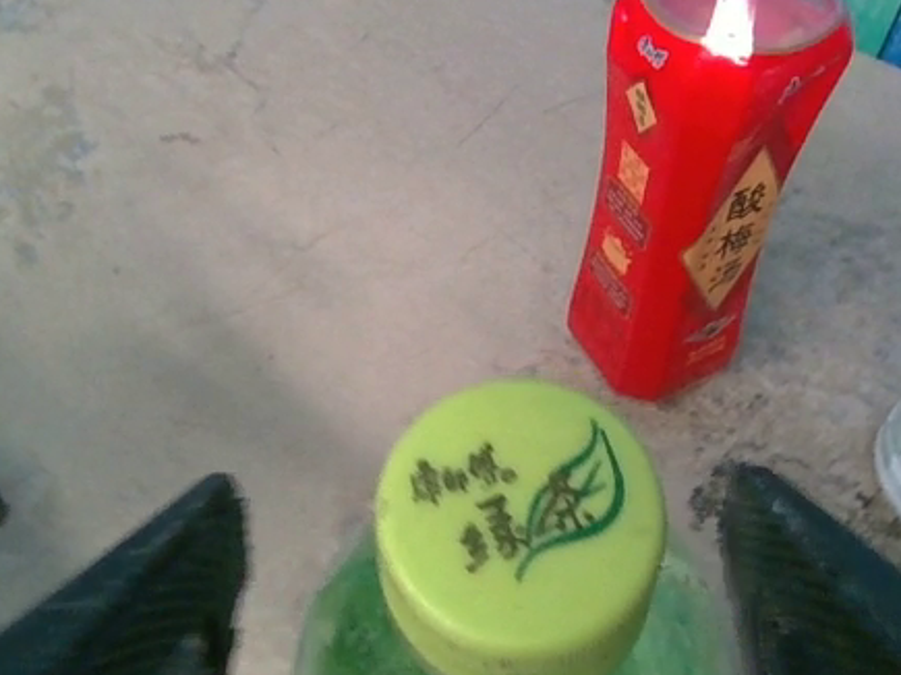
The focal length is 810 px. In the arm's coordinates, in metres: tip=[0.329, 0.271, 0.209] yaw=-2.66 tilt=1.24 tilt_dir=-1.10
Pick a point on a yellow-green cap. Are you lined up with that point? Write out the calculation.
Yellow-green cap: pixel (520, 535)
Where the gripper would land if lowered vertically: (487, 514)
Error right in the picture ~ 0.003 m
Error up in the picture ~ -0.009 m
Picture right, in the arm's axes = (cos(yaw), sin(yaw)) = (cos(-2.66), sin(-2.66)) = (-0.886, -0.463)
Picture up, in the arm's axes = (-sin(yaw), cos(yaw)) = (0.463, -0.886)
Move = error right * picture right + error up * picture up = 0.003 * (-0.886, -0.463) + (-0.009) * (0.463, -0.886) = (-0.007, 0.007) m
Target = tip + move = (0.329, 0.271) + (-0.007, 0.007) = (0.322, 0.278) m
Distance to move = sqrt((-0.007)**2 + 0.007**2) = 0.010 m
Lined up (within 0.02 m)? 0.010 < 0.02, so yes
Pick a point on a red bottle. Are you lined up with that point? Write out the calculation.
Red bottle: pixel (703, 203)
Where the gripper would land if lowered vertically: (487, 514)
Error right in the picture ~ 0.069 m
Error up in the picture ~ 0.138 m
Picture right, in the arm's axes = (cos(yaw), sin(yaw)) = (cos(-2.66), sin(-2.66)) = (-0.886, -0.463)
Picture up, in the arm's axes = (-sin(yaw), cos(yaw)) = (0.463, -0.886)
Move = error right * picture right + error up * picture up = 0.069 * (-0.886, -0.463) + 0.138 * (0.463, -0.886) = (0.003, -0.154) m
Target = tip + move = (0.329, 0.271) + (0.003, -0.154) = (0.332, 0.117) m
Distance to move = sqrt(0.003**2 + (-0.154)**2) = 0.154 m
Lined up (within 0.02 m)? 0.154 >= 0.02, so no
